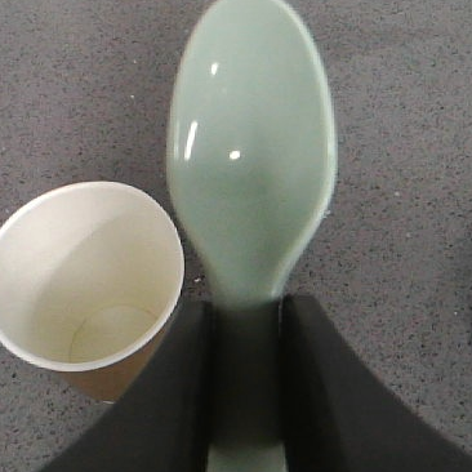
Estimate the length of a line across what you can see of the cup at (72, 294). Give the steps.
Real size: about 8.9 cm
Edges: (34, 365), (132, 187)
Apparent size = sqrt((132 - 34)^2 + (365 - 187)^2) = 203 px
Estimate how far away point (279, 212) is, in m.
0.122
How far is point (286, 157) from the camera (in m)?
0.124
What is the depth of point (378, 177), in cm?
45.8
